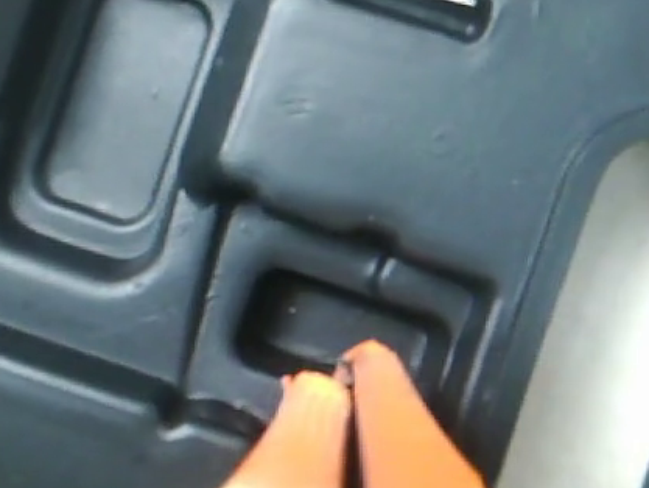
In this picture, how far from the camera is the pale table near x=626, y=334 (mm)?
The depth is 123 mm.

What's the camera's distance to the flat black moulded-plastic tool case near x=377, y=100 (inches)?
About 4.2 in.

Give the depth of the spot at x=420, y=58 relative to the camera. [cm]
Depth: 10.7 cm.

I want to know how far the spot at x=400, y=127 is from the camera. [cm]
10.8 cm from the camera.

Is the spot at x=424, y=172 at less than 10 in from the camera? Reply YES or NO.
YES

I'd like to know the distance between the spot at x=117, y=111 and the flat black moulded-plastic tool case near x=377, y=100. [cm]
Roughly 3.9 cm.

